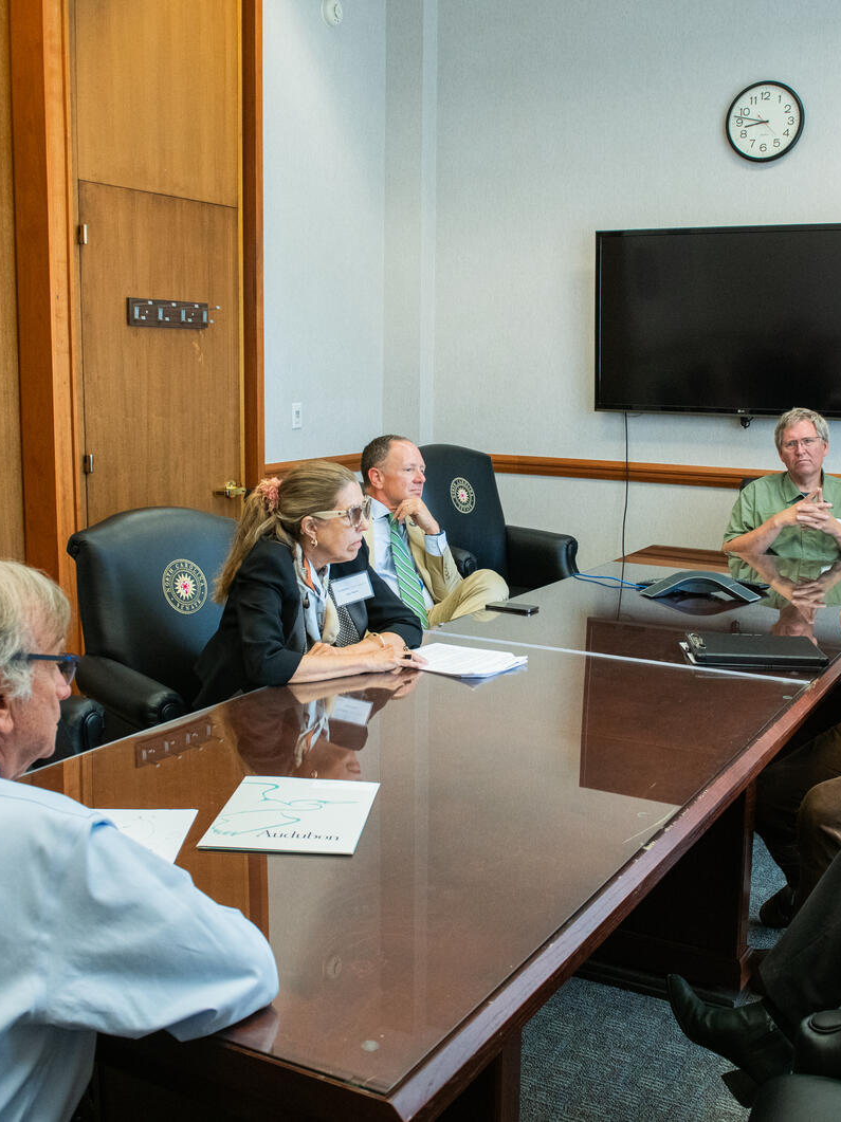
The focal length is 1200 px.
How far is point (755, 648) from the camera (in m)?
2.678
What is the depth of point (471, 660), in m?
2.566
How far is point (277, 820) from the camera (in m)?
1.646
